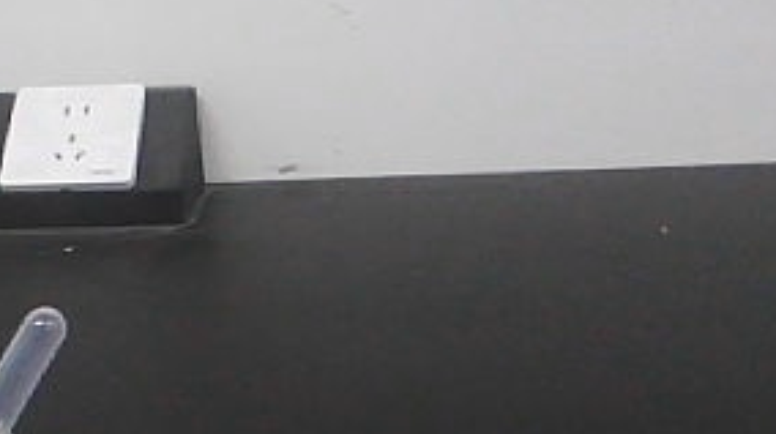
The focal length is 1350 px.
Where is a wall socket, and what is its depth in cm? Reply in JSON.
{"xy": [80, 148], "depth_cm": 84.2}
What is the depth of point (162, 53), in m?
0.875
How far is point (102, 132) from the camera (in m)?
0.849
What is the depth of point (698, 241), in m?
0.741
